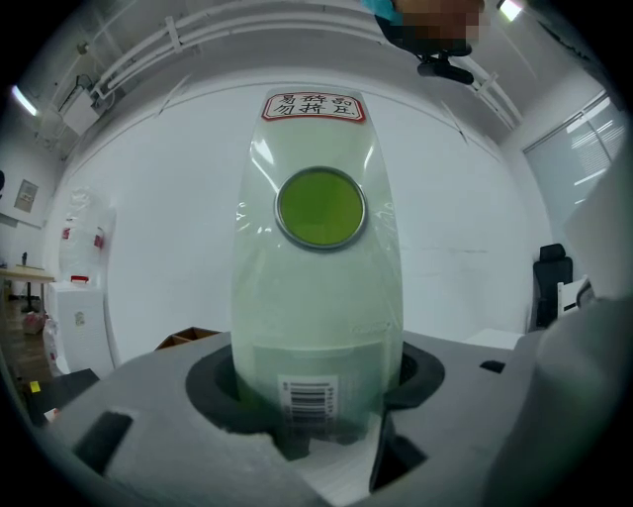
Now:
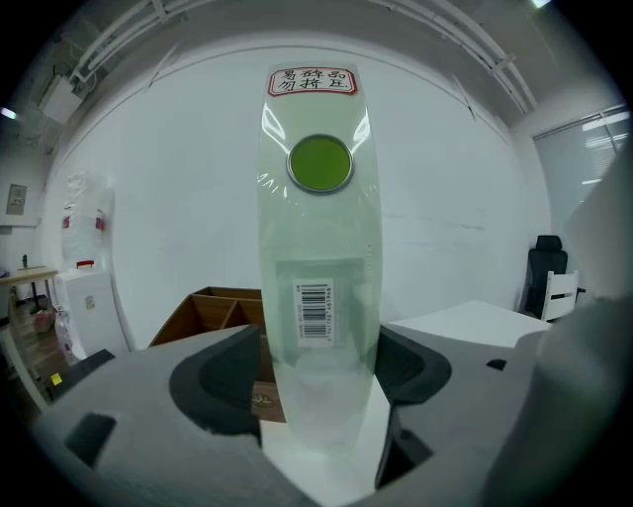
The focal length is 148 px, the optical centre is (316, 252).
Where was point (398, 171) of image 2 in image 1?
[396, 203]
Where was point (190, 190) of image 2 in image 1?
[187, 221]
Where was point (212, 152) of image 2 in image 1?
[211, 184]
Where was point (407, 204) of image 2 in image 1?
[408, 235]
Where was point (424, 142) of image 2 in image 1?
[420, 170]
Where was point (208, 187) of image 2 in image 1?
[205, 220]
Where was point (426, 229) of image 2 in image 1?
[429, 259]
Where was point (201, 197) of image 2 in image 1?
[197, 229]
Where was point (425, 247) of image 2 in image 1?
[430, 278]
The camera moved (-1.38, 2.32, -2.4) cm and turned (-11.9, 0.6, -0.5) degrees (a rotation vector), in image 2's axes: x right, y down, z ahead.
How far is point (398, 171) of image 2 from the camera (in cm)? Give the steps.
Same point in image 1: (396, 203)
Lens distortion: too large to triangulate
Depth ≈ 52.6 cm
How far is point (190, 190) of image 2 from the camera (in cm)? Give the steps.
Same point in image 1: (187, 221)
Lens distortion: too large to triangulate
Depth ≈ 43.7 cm
